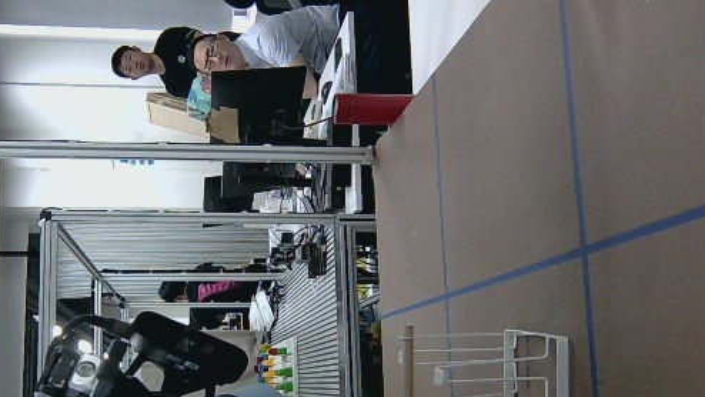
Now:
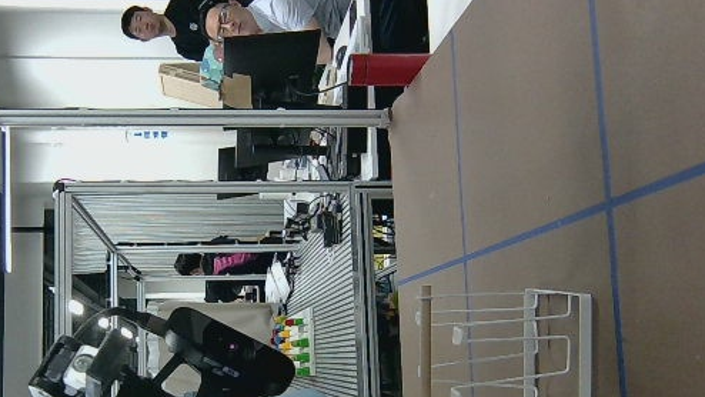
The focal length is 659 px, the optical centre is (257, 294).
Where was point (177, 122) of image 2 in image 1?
[164, 155]
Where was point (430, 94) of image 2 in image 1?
[412, 135]
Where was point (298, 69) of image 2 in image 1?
[285, 103]
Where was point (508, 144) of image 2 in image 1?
[488, 188]
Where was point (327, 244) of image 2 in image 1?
[311, 275]
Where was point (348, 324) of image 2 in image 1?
[332, 355]
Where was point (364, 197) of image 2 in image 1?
[348, 230]
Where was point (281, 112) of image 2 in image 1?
[268, 148]
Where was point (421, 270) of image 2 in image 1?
[404, 305]
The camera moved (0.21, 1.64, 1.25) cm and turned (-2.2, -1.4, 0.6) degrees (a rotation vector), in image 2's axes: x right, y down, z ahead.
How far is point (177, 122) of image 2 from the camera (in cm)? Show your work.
Match in image 1: (164, 155)
Lens distortion: small
Without the rotation = (164, 155) rotated by (2.2, 1.4, -0.6) degrees = (178, 130)
Parallax in y = 130 - 122 = 8 px, too small to triangulate
Estimated depth ~ 147.3 cm
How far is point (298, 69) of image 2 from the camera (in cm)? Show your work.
Match in image 1: (285, 103)
Lens distortion: small
Without the rotation = (285, 103) rotated by (2.2, 1.4, -0.6) degrees = (299, 75)
Parallax in y = 75 - 69 = 6 px, too small to triangulate
Estimated depth ~ 221.4 cm
